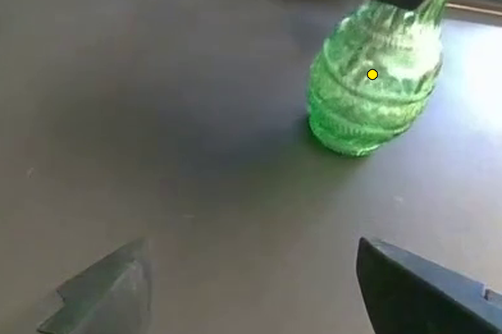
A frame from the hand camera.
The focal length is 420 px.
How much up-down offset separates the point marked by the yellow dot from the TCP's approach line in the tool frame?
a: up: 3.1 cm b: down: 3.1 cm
a: up: 3.1 cm
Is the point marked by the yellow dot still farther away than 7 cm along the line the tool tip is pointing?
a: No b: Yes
b: Yes
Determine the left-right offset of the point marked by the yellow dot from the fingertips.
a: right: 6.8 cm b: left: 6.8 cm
a: right: 6.8 cm
